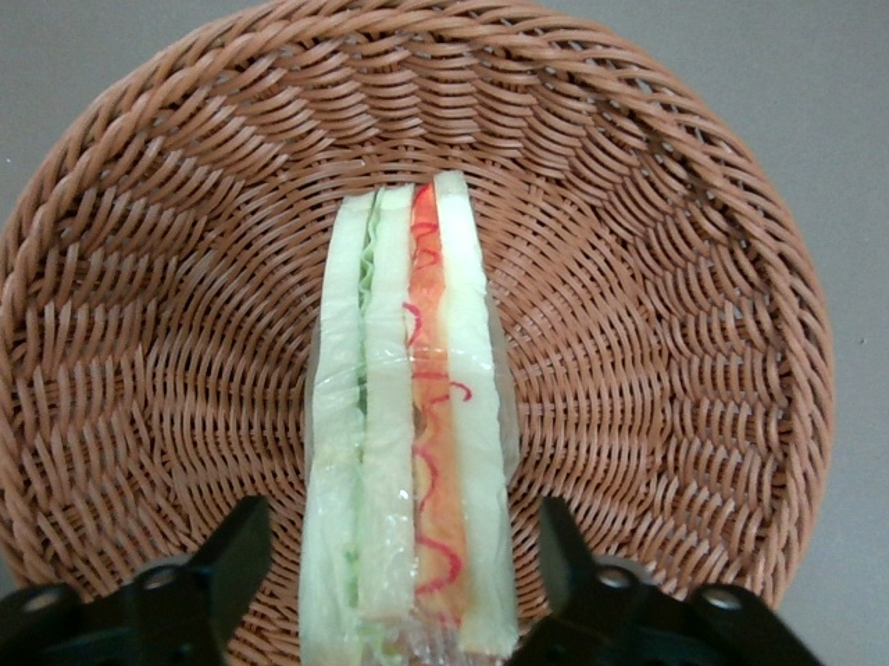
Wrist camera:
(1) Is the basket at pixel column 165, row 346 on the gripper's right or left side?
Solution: Left, as far as I can tell.
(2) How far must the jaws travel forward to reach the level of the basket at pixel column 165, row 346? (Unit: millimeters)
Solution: 64 millimeters along the approach axis.
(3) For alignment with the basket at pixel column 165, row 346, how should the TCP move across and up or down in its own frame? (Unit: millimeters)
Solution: You'd move 103 millimeters to the left and 40 millimeters up.
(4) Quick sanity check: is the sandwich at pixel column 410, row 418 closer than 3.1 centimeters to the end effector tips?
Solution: No
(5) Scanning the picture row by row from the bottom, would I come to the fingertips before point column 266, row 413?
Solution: Yes.
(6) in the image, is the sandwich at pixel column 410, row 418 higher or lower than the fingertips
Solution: In the image, the sandwich at pixel column 410, row 418 appears higher than the fingertips.
